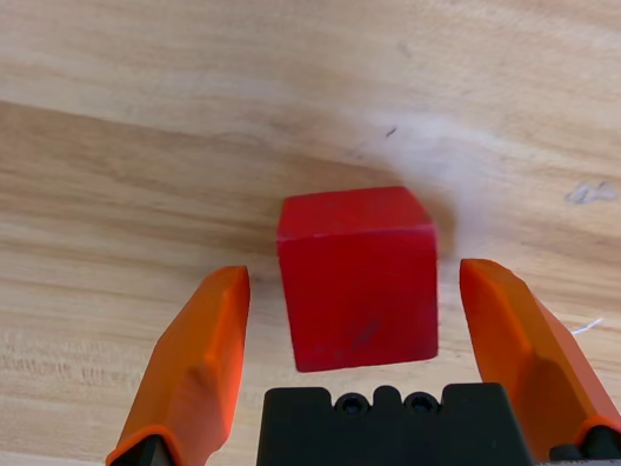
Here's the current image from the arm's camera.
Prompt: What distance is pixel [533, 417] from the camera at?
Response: ~10.1 cm.

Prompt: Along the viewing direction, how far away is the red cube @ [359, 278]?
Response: ~11.4 cm.

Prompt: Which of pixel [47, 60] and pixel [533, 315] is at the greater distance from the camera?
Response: Pixel [47, 60].

